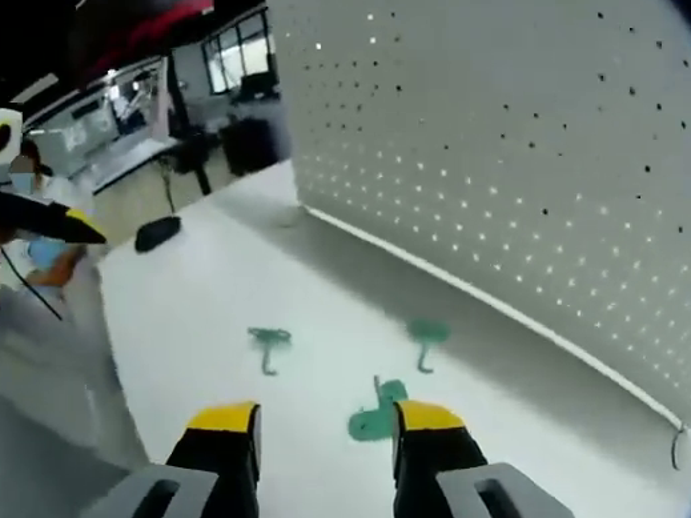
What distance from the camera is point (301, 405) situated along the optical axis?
0.212 meters

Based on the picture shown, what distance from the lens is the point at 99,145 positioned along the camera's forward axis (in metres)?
2.945

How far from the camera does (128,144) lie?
315.8cm

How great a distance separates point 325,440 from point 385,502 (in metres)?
0.071

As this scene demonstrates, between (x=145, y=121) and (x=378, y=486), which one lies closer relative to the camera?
(x=378, y=486)

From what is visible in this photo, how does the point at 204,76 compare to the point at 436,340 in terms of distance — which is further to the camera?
the point at 204,76

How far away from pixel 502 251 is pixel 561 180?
95 millimetres

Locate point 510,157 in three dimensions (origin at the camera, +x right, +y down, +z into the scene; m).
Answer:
(0.139, -0.085, 0.196)

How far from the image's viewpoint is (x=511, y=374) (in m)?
0.217

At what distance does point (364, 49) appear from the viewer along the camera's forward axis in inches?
8.91

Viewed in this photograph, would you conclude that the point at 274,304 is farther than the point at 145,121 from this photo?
No

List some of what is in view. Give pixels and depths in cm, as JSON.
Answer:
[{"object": "white table", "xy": [215, 289], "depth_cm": 32.6}, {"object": "upright pegboard", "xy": [521, 143], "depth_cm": 18.2}]

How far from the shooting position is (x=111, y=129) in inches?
116.94

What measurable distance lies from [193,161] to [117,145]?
406.7 centimetres

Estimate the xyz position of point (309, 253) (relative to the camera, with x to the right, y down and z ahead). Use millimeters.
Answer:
(-47, -7, 370)

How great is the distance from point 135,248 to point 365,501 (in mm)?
506

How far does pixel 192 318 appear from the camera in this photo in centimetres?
29.0

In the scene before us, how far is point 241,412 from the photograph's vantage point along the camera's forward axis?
86mm
